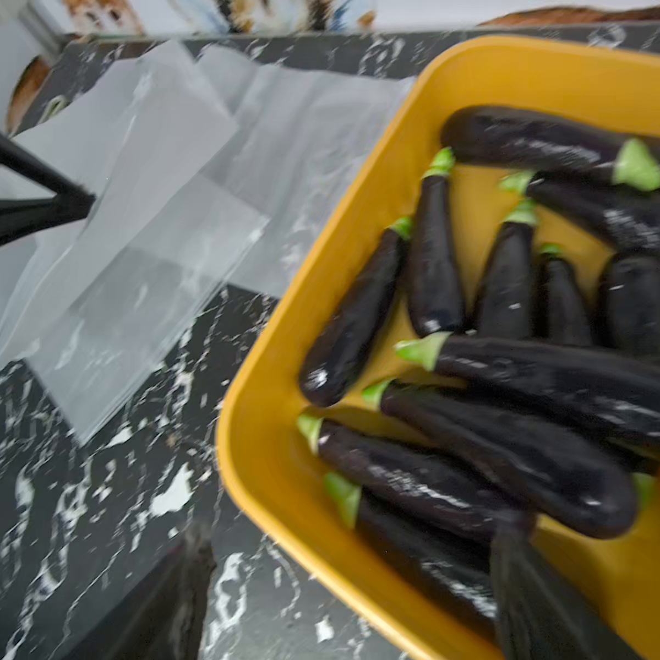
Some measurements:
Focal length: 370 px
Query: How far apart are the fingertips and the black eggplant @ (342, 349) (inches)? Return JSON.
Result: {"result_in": 6.5}
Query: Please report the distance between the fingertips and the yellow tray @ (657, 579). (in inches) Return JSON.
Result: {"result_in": 7.1}
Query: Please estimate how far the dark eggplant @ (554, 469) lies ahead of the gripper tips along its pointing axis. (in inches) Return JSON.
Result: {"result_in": 2.7}
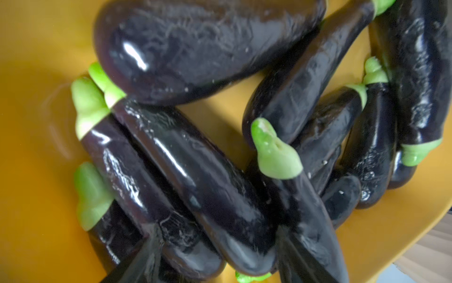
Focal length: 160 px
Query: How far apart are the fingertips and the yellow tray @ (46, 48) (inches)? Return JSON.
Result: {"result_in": 5.5}
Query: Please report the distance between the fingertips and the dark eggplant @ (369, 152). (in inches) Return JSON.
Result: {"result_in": 6.9}
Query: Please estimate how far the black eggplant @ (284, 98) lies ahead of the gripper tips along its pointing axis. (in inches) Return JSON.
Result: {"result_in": 1.7}
